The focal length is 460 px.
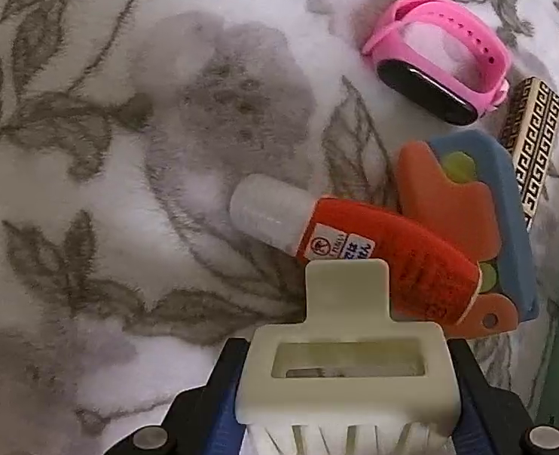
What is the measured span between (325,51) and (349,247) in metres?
0.07

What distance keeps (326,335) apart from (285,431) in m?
0.03

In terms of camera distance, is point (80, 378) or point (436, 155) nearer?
point (80, 378)

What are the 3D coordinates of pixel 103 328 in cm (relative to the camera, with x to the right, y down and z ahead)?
(-5.2, 2.9, 12.6)

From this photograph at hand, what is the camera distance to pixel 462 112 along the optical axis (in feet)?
0.53

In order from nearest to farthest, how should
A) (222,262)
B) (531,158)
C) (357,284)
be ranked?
1. (357,284)
2. (222,262)
3. (531,158)

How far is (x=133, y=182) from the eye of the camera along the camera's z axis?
0.437 feet

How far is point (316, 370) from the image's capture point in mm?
112

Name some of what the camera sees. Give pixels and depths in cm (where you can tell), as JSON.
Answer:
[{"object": "gold patterned case", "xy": [534, 139], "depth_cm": 16.7}, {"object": "pink smartwatch", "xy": [439, 58]}, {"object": "orange-and-blue toy block", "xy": [468, 225], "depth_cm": 13.9}, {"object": "red tube", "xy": [426, 267], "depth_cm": 12.3}]

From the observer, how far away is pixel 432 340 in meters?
0.10

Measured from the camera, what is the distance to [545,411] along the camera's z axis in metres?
0.17

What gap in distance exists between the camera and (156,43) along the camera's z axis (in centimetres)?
13.9

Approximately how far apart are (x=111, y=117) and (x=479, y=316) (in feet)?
0.43

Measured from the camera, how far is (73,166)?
0.420 ft

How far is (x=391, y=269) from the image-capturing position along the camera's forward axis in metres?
0.12

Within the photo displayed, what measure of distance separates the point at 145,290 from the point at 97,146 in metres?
0.04

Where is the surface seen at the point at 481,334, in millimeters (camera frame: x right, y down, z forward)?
(66, 35, 138)

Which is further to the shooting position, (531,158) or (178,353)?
(531,158)
